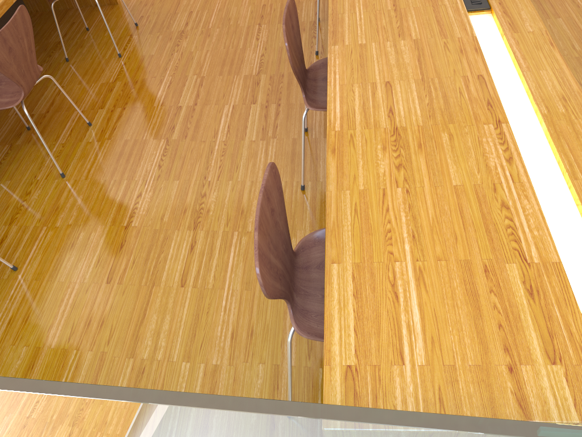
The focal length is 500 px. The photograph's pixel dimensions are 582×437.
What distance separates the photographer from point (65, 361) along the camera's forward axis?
70.3 inches

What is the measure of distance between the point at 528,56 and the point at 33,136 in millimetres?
2446

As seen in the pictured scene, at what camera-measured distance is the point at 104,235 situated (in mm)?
2179

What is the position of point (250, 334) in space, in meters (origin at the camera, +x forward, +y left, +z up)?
(1.77, 0.14, -0.41)

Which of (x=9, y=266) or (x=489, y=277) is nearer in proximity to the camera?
(x=489, y=277)

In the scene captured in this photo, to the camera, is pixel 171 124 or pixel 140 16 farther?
pixel 140 16

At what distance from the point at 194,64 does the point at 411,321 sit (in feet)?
8.09

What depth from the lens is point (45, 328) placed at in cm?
189

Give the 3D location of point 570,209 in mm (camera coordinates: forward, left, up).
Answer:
(1232, -684, 23)

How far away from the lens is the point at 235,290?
74.9 inches

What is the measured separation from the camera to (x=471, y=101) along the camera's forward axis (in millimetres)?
1524

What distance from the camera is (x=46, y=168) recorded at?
100 inches

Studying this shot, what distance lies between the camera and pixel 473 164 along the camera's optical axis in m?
1.34

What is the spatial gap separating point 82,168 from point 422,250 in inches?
75.5

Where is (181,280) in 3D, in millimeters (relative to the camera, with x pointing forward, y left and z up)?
(1965, 427, -240)

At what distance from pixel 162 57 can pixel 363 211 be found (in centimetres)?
235

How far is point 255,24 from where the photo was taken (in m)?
3.31

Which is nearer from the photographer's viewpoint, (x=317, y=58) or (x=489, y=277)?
(x=489, y=277)

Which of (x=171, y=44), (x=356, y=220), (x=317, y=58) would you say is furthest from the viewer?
(x=171, y=44)

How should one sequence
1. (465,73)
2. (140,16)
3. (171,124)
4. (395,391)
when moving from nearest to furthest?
1. (395,391)
2. (465,73)
3. (171,124)
4. (140,16)

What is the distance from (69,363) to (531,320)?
151 cm

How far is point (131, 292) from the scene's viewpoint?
1955 millimetres

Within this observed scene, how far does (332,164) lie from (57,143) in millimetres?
1877
